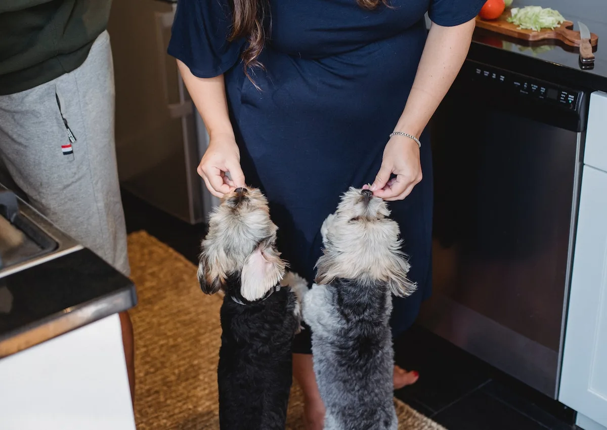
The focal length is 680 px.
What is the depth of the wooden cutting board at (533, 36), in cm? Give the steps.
Endpoints: (475, 19), (598, 39)
Physical span ≈ 32.7 cm
Apparent span = √((598 - 475)² + (39 - 19)²) = 125 px
Depth = focal length · physical span / apparent span = 680 · 32.7 / 125 = 177.9 cm
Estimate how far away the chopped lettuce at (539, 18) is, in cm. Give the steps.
Endpoints: (510, 11), (564, 20)
Physical span ≈ 15.0 cm
Apparent span = √((564 - 510)² + (20 - 11)²) = 55 px
Depth = focal length · physical span / apparent span = 680 · 15.0 / 55 = 185.5 cm
